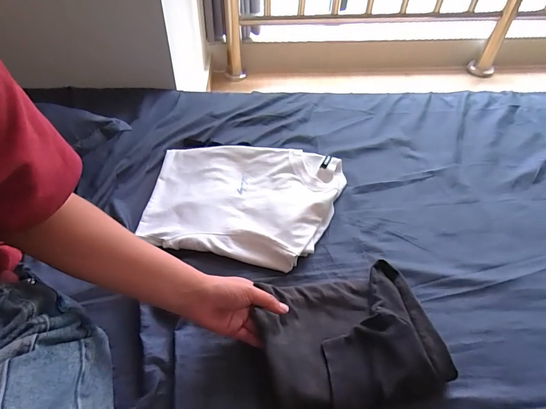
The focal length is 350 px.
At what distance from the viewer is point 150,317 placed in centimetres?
49.8

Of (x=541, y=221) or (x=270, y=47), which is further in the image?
(x=270, y=47)

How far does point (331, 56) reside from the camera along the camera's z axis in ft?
5.489

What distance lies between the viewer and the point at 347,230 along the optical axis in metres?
0.647

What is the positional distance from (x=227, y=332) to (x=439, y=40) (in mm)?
1713

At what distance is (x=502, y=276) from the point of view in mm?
580

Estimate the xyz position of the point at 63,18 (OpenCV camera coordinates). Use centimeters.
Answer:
(-62.3, -55.2, 99.8)

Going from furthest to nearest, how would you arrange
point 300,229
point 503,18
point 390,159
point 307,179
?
point 503,18 → point 390,159 → point 307,179 → point 300,229

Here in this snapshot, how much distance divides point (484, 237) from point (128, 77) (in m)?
1.076

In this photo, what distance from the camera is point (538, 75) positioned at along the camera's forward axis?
65.46 inches

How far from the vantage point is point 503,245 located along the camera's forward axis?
62.3 cm

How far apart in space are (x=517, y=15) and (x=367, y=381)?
180.3cm

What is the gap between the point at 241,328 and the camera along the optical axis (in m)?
0.475

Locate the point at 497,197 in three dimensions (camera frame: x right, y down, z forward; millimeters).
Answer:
(419, -12, 704)

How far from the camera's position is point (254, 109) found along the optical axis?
0.877 metres

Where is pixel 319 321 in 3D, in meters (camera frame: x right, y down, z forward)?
(0.062, 0.162, 0.494)

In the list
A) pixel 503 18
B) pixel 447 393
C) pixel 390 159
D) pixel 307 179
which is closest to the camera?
pixel 447 393

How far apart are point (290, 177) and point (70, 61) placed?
89.2 centimetres

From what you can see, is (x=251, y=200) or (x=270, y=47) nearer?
(x=251, y=200)

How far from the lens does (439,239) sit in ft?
2.078

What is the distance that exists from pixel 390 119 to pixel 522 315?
0.494 m

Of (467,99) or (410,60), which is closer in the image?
(467,99)

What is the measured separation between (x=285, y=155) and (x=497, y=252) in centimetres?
40.2
